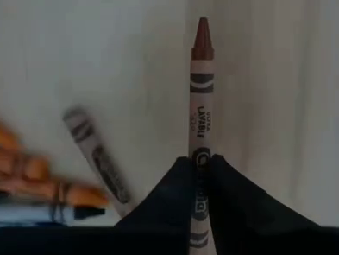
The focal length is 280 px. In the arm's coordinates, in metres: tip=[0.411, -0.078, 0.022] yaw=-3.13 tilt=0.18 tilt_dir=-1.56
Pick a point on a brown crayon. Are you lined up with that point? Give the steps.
Brown crayon: pixel (200, 112)
Where the gripper would land: (195, 152)
Gap right in the picture: about -0.002 m
Gap up in the picture: about 0.023 m
Picture right, in the arm's axes = (cos(yaw), sin(yaw)) = (cos(-3.13), sin(-3.13)) = (-1.000, -0.012)
Picture up, in the arm's axes = (-sin(yaw), cos(yaw)) = (0.012, -1.000)
Move = gap right * picture right + gap up * picture up = -0.002 * (-1.000, -0.012) + 0.023 * (0.012, -1.000) = (0.002, -0.023) m
Goal = tip + move = (0.411, -0.078) + (0.002, -0.023) = (0.413, -0.101) m
Length of the move = sqrt(0.002^2 + (-0.023)^2) = 0.023 m
Lined up (within 0.02 m)? 0.023 >= 0.02, so no
